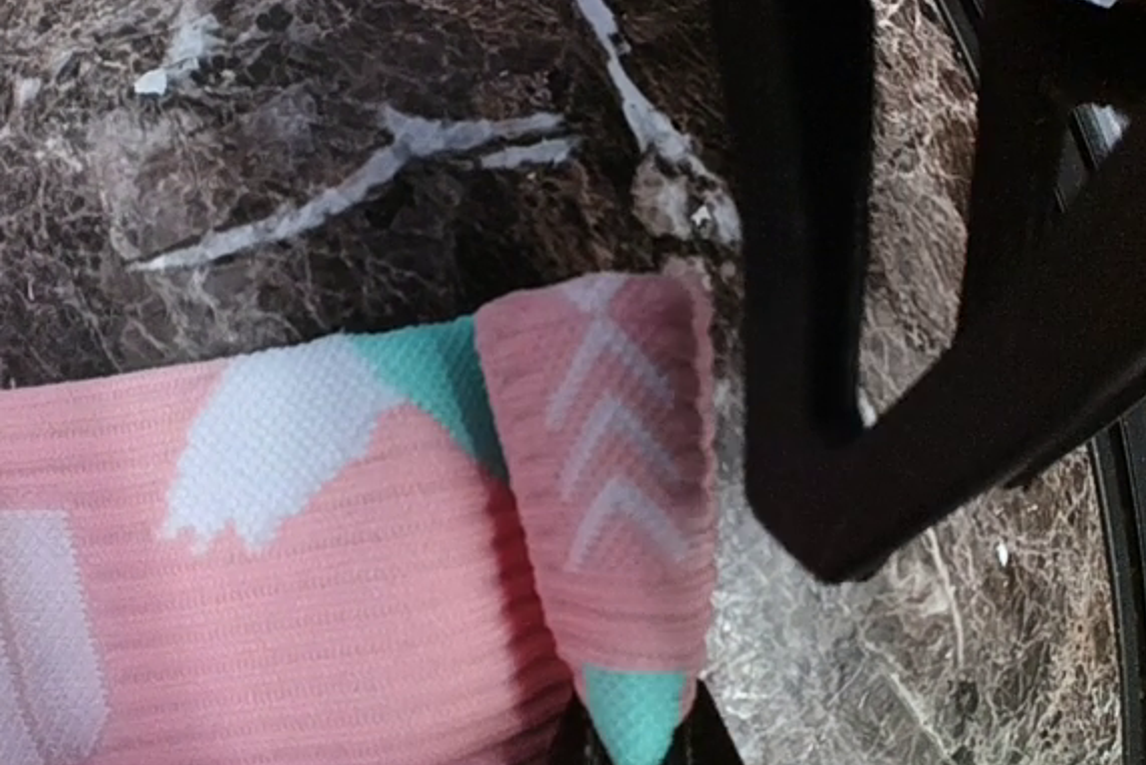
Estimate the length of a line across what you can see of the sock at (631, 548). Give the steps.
True size ≈ 2.2 cm
Opposite edges: (529, 552), (712, 545)
Apparent size = √((712 − 529)² + (552 − 545)²) = 183 px
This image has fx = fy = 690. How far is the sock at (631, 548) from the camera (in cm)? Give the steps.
Distance from the camera = focal length × true size / apparent size = 690 × 2.2 / 183 = 8.3 cm
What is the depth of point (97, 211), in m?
0.082
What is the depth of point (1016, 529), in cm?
13.2
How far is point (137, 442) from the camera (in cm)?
7.4
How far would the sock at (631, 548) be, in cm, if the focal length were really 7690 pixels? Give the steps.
Distance from the camera = focal length × true size / apparent size = 7690 × 2.2 / 183 = 92.4 cm
